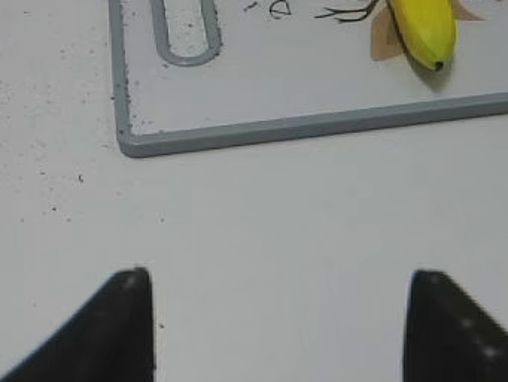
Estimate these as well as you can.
Align with the board located at (x=297, y=55): left or right?
right
Tool tip moves 8.7 in along its heading. Still short of the board located at (x=297, y=55) afterwards? Answer yes or no.
yes
